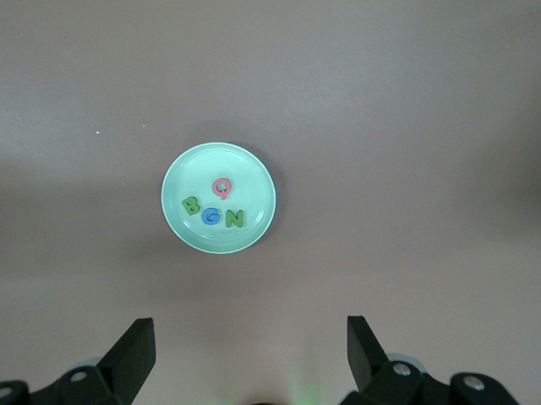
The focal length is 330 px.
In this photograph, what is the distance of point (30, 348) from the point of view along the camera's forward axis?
65.3 centimetres

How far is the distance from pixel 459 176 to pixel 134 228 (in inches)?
23.67

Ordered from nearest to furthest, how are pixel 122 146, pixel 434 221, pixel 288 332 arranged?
1. pixel 122 146
2. pixel 434 221
3. pixel 288 332

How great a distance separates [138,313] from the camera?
64.0cm

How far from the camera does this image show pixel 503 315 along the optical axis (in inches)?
25.77

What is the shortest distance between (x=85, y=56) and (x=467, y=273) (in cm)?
79.3

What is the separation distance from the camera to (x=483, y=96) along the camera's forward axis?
1.835ft

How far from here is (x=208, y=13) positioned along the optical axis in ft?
1.72

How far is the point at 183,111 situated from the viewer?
0.56 metres

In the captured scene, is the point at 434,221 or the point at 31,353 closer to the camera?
the point at 434,221

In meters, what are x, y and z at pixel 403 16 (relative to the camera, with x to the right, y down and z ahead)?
(0.215, -0.307, 0.530)

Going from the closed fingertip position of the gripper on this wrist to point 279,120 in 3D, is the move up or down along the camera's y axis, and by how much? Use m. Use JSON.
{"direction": "up", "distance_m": 0.204}

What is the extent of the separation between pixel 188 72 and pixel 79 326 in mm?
533

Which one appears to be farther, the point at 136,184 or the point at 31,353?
the point at 31,353

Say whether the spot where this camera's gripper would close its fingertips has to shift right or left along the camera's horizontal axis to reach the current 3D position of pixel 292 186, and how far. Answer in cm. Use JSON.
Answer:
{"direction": "right", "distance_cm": 4.8}

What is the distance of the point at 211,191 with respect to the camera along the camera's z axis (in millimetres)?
586

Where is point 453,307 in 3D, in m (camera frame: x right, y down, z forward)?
(0.362, 0.208, 0.648)

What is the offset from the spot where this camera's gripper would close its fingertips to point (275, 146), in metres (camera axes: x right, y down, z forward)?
(0.016, -0.160, 0.410)

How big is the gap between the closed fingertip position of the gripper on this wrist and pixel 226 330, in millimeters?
530

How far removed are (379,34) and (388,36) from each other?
0.053 feet

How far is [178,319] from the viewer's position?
64.4 centimetres

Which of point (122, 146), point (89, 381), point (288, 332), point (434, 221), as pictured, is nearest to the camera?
point (89, 381)

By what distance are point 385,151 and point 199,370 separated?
1.862 ft

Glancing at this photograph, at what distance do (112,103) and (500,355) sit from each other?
2.963 feet

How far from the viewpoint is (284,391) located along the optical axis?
0.69 metres

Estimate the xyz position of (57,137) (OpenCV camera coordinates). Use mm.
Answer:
(-373, -115, 564)
